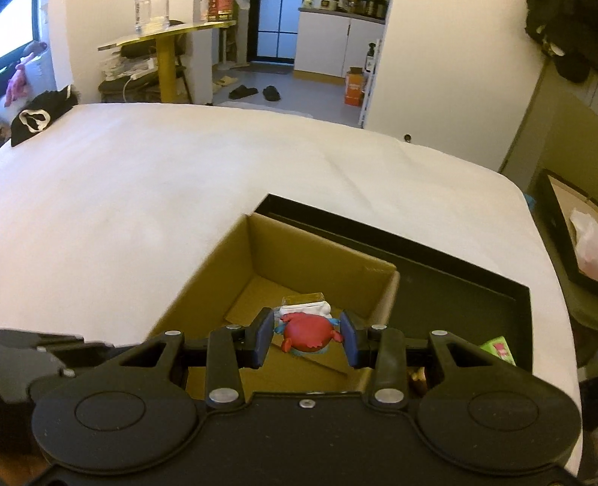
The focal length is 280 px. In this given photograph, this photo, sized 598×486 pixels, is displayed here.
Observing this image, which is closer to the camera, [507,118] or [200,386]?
[200,386]

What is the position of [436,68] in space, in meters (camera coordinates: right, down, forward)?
(0.697, -0.904, 1.115)

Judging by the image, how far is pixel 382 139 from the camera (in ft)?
2.02

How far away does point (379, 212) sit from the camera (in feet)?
1.42

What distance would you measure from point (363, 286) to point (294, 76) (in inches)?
105.60

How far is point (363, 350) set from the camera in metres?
0.09

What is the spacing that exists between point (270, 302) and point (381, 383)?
24.1cm

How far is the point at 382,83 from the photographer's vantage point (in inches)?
50.29

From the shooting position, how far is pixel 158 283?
30.9cm

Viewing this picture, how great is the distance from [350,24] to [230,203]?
241.1 centimetres

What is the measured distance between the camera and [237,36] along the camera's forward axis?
243.4 centimetres

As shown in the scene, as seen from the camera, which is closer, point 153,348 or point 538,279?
point 153,348

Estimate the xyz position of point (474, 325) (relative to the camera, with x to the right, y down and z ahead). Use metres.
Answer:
(0.222, 0.104, 0.295)

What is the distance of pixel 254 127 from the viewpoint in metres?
0.60

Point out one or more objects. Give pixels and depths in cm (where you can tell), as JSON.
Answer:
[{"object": "green cube toy", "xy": [497, 347], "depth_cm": 23.3}, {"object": "tray", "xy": [469, 285], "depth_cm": 33.4}, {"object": "bag", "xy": [578, 239]}, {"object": "open box", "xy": [299, 262], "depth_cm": 27.3}]

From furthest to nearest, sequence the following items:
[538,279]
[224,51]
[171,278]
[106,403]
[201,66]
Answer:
1. [224,51]
2. [201,66]
3. [538,279]
4. [171,278]
5. [106,403]

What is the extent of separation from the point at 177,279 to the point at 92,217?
22.1 centimetres

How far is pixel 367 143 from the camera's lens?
0.59 metres
